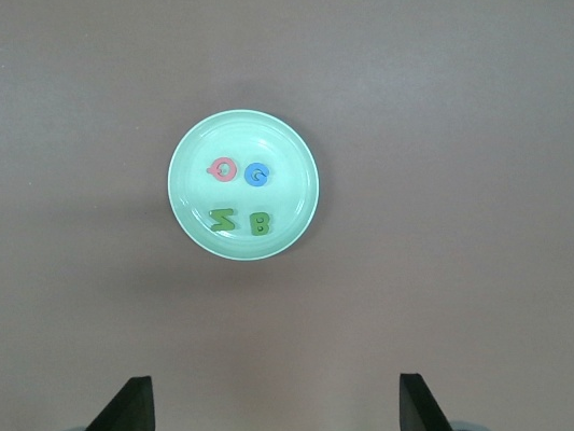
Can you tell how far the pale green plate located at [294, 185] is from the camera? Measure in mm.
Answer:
About 568 mm from the camera.
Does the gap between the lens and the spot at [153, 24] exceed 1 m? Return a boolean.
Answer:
False
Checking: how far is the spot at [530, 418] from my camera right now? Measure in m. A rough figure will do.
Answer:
Approximately 0.62 m.
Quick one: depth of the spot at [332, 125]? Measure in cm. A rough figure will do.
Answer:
Roughly 56 cm from the viewpoint.
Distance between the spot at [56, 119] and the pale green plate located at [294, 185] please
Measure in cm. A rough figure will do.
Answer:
33 cm
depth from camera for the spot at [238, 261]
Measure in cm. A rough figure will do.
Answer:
Looks like 60 cm.
